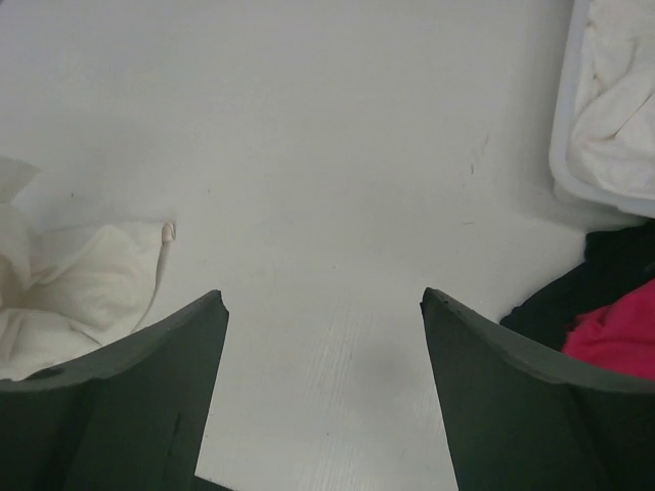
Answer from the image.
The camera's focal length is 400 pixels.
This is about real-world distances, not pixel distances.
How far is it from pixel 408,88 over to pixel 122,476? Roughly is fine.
That's roughly 20in.
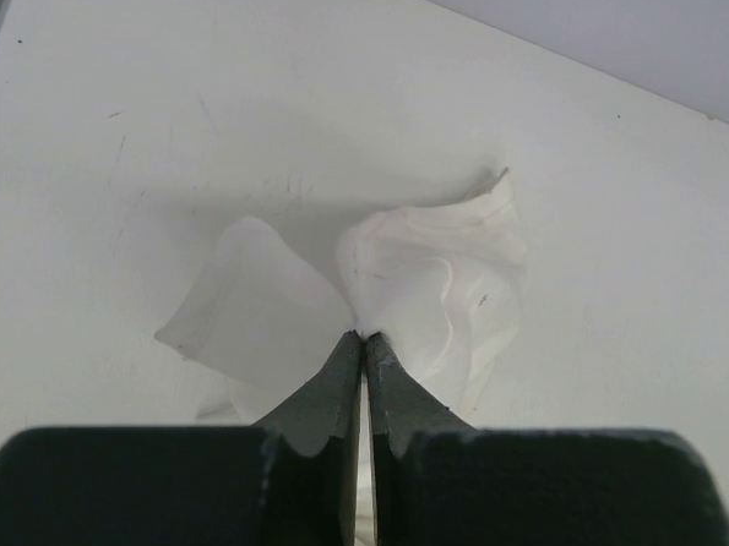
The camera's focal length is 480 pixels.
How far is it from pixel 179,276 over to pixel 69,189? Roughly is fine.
That's roughly 5in.
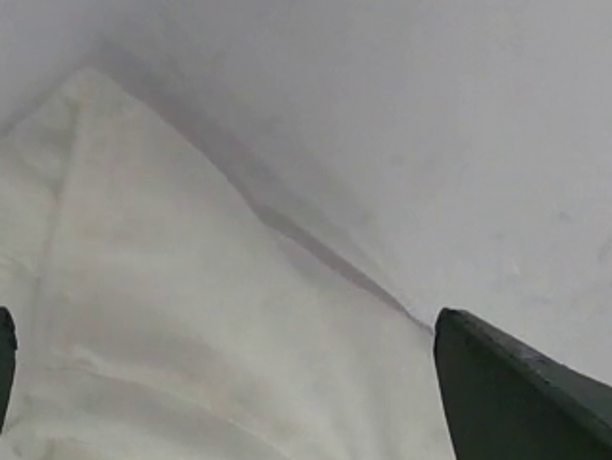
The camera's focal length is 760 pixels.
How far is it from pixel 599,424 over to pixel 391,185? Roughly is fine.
That's roughly 7in.
